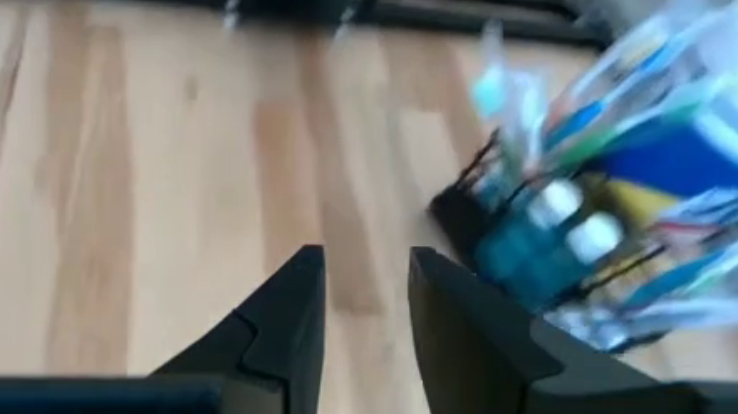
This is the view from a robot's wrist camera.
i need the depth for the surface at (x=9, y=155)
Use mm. approx. 346 millimeters
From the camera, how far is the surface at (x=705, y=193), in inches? approx. 13.7 inches
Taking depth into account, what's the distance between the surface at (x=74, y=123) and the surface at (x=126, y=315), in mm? approx. 153 millimeters
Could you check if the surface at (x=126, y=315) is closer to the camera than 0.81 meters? yes
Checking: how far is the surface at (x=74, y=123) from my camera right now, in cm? approx. 37.4 centimeters
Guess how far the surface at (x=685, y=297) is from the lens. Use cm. approx. 31.7 centimeters
